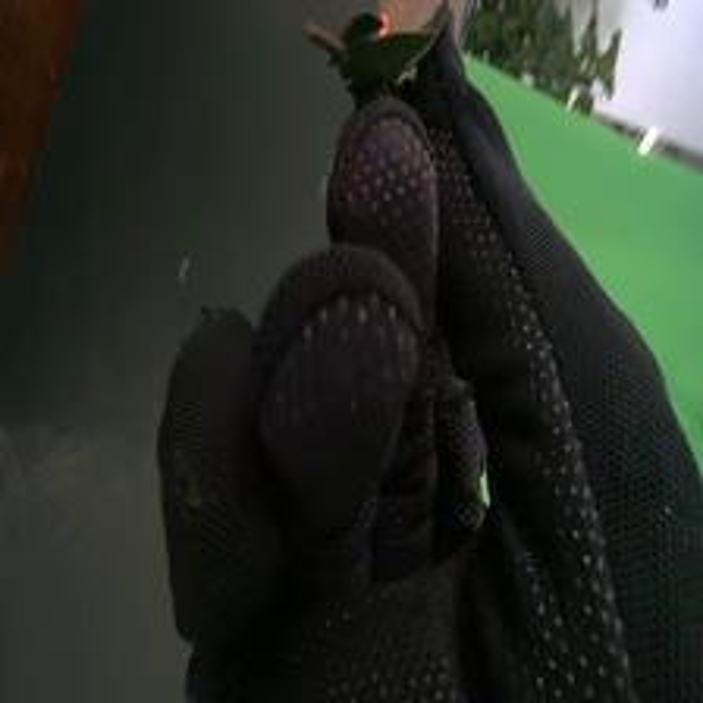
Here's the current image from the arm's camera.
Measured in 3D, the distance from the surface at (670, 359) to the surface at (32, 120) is 1.32 m.
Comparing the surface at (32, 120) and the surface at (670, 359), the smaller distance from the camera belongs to the surface at (32, 120).
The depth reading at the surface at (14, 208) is 0.09 m.
